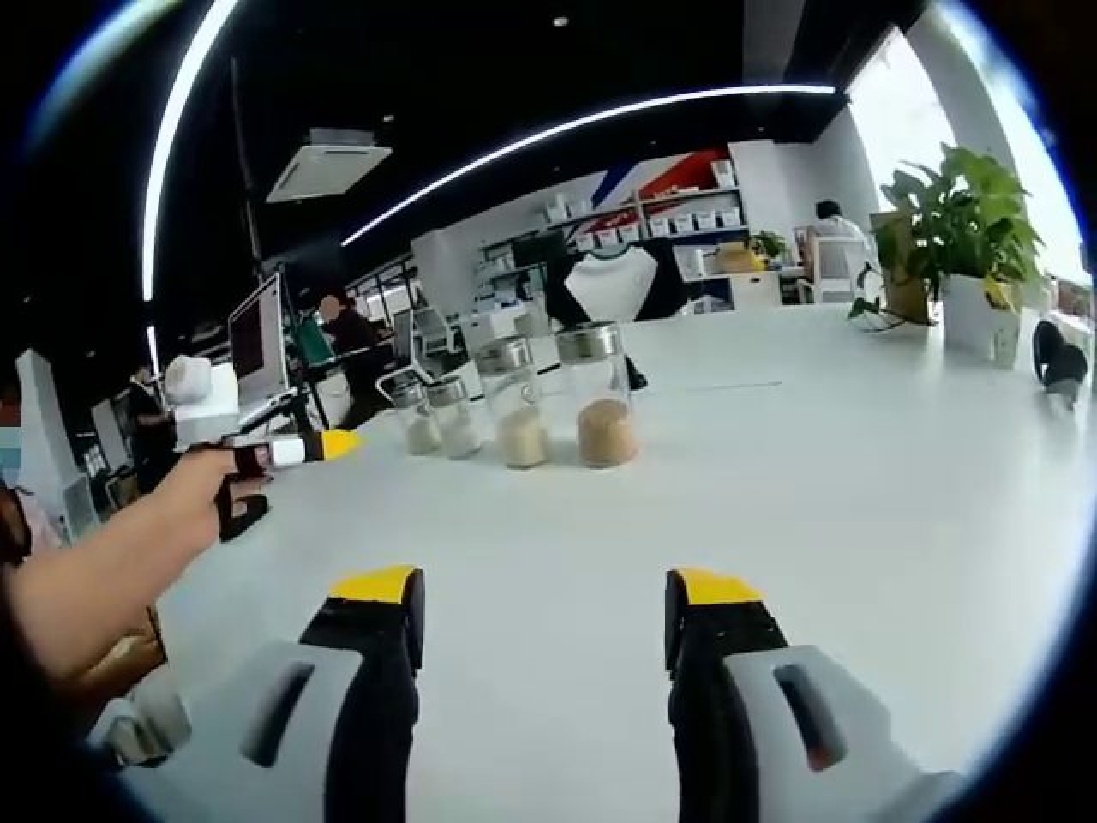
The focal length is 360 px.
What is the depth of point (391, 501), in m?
0.357
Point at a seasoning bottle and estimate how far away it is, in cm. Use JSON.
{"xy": [592, 352], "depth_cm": 29.2}
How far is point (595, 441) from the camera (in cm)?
32.2
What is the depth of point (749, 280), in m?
2.241
